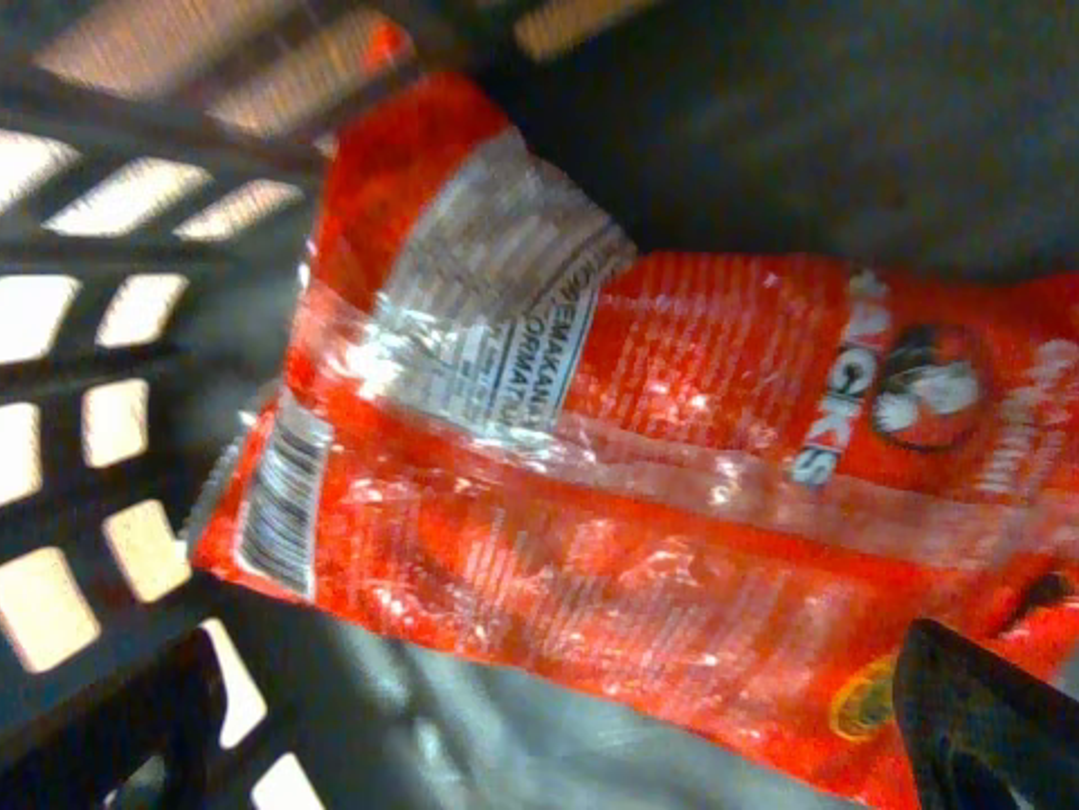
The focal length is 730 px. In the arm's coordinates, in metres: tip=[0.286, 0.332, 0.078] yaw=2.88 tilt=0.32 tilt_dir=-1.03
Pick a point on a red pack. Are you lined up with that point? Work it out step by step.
Red pack: at (635, 473)
Going straight down, the gripper lands at: (590, 585)
Offset right in the picture ≈ 0.008 m
Offset up in the picture ≈ 0.021 m
Picture right, in the arm's axes = (cos(yaw), sin(yaw)) = (cos(2.88), sin(2.88)) = (-0.966, 0.259)
Picture up, in the arm's axes = (-sin(yaw), cos(yaw)) = (-0.259, -0.966)
Move = offset right * picture right + offset up * picture up = 0.008 * (-0.966, 0.259) + 0.021 * (-0.259, -0.966) = (-0.013, -0.018) m
Target = tip + move = (0.286, 0.332) + (-0.013, -0.018) = (0.273, 0.314) m
Distance to move = sqrt((-0.013)^2 + (-0.018)^2) = 0.022 m
Lined up (within 0.02 m)? 0.022 >= 0.02, so no
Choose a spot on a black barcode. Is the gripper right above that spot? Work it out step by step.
Black barcode: at (279, 509)
Going straight down, the gripper lands at: (590, 585)
Offset right in the picture ≈ -0.053 m
Offset up in the picture ≈ 0.009 m
Picture right, in the arm's axes = (cos(yaw), sin(yaw)) = (cos(2.88), sin(2.88)) = (-0.966, 0.259)
Picture up, in the arm's axes = (-sin(yaw), cos(yaw)) = (-0.259, -0.966)
Move = offset right * picture right + offset up * picture up = -0.053 * (-0.966, 0.259) + 0.009 * (-0.259, -0.966) = (0.049, -0.022) m
Target = tip + move = (0.286, 0.332) + (0.049, -0.022) = (0.335, 0.310) m
Distance to move = sqrt(0.049^2 + (-0.022)^2) = 0.054 m
Lined up (within 0.02 m)? 0.054 >= 0.02, so no
